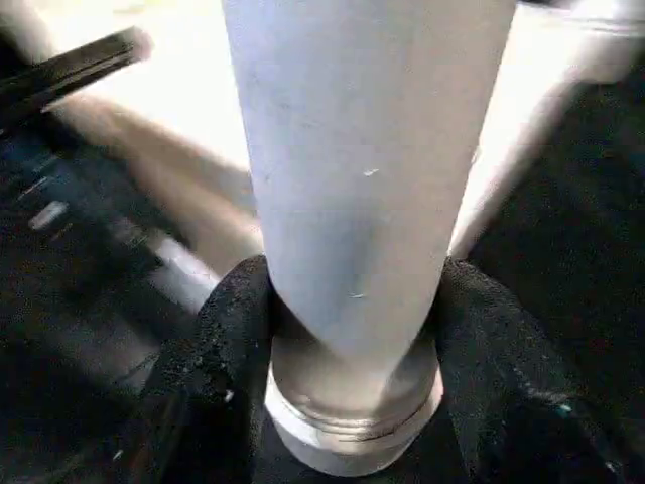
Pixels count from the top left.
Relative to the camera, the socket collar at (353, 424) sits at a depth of 4 in.
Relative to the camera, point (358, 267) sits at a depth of 3 in.
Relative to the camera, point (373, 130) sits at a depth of 2 in.
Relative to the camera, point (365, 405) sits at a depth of 4 in.
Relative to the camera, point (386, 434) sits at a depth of 4 in.
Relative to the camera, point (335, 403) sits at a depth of 4 in.
